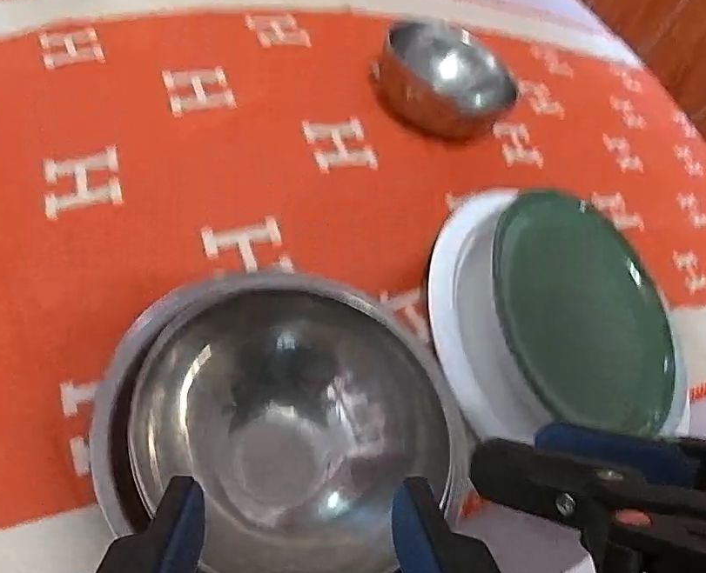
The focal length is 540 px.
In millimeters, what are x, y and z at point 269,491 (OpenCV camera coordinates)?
(-35, 88, 216)

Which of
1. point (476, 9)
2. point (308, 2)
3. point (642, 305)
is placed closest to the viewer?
point (642, 305)

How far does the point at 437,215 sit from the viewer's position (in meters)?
0.360

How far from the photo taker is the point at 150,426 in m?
0.184

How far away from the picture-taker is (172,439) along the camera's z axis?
18.9cm

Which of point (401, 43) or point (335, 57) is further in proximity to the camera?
point (335, 57)

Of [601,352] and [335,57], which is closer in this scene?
[601,352]

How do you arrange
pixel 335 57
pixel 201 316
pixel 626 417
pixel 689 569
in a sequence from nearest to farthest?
pixel 689 569, pixel 201 316, pixel 626 417, pixel 335 57

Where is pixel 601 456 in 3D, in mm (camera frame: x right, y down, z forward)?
(82, 52, 155)

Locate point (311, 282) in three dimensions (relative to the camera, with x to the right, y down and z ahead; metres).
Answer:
(-0.018, -0.002, 0.233)

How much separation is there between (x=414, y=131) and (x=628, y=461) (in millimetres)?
311

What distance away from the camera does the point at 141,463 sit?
0.174 metres

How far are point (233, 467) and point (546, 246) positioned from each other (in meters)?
0.226

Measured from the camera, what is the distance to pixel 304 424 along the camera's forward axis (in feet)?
0.767

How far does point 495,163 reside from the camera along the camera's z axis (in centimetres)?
41.8

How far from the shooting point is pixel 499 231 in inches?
11.80

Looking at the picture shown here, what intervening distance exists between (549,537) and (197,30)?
0.444 metres

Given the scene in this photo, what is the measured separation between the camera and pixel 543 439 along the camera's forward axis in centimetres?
17.3

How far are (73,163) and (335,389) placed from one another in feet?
0.690

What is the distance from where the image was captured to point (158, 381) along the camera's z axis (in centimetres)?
19.3

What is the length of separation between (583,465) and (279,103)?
32.5cm

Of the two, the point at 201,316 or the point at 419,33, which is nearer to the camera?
the point at 201,316

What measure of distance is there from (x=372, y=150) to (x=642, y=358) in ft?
0.770
